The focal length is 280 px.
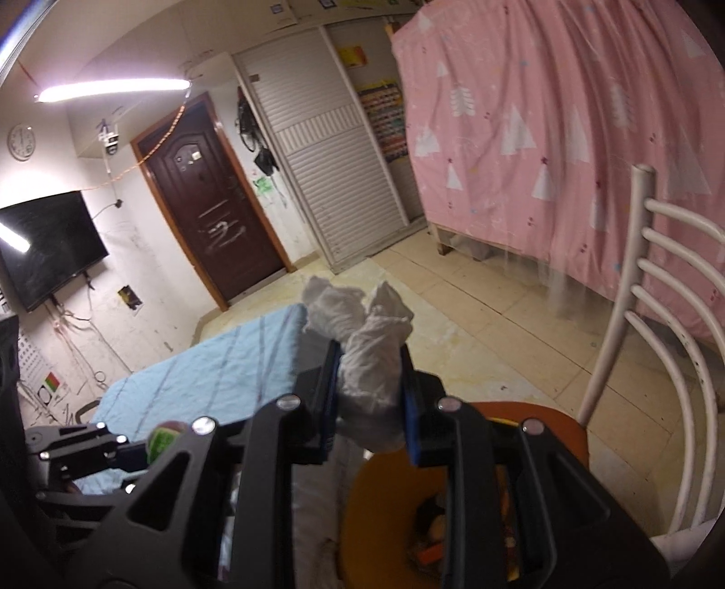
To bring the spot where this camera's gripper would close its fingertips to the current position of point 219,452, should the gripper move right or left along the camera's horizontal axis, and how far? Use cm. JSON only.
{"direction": "left", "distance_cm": 4.2}

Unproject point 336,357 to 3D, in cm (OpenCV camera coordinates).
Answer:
(-1.1, 2.7, 10.3)

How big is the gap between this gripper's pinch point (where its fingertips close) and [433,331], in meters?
1.251

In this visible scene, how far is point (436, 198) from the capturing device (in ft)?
5.153

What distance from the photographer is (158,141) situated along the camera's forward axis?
1.829m

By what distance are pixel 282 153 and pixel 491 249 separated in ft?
5.096

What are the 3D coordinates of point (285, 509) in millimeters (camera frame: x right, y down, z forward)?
(-18, 50, 45)

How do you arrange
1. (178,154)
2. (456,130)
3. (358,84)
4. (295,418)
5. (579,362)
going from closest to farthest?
(295,418) → (579,362) → (456,130) → (358,84) → (178,154)

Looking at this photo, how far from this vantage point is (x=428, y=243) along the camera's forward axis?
6.907 ft

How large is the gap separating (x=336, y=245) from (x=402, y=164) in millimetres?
882

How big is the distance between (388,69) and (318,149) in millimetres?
978

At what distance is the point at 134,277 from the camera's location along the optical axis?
1657mm

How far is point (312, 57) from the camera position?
157.1cm

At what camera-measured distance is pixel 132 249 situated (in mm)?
1760

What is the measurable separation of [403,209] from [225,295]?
6.394 feet

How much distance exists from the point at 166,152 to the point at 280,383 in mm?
2855

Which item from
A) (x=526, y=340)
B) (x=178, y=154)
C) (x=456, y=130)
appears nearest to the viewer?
(x=526, y=340)

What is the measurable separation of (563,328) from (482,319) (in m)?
0.400

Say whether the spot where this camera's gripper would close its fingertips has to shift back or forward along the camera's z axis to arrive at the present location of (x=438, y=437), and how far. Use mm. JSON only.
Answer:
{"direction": "back", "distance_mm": 60}

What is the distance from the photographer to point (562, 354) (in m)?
0.889

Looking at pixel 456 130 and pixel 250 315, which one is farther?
pixel 250 315

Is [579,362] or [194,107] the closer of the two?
[579,362]

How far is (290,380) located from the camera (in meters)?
0.269

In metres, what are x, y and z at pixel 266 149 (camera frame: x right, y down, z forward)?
(-0.743, -1.004, 1.783)

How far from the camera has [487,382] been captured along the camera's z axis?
96.5 centimetres

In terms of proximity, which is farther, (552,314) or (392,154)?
(392,154)

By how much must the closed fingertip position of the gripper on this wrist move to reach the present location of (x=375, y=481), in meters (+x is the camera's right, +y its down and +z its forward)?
(0.008, 0.192, 0.138)
